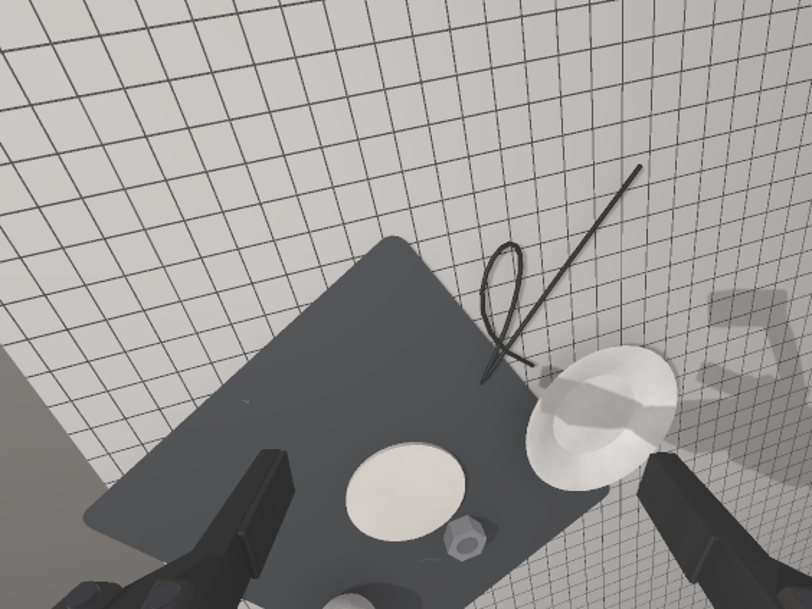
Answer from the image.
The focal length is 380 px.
How far does the hand need to go straight ahead to be even with the nut (centimeters)?
=> around 14.2 centimeters
How far does the hand need to go straight ahead to be even with the coaster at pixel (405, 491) (centimeters)?
=> around 14.4 centimeters
How far does the hand need to go straight ahead to be even with the plate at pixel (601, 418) (centimeters)?
=> around 18.7 centimeters
How far does the hand need to go straight ahead to be even with the spot at pixel (354, 265) (centimeters)?
=> around 15.6 centimeters
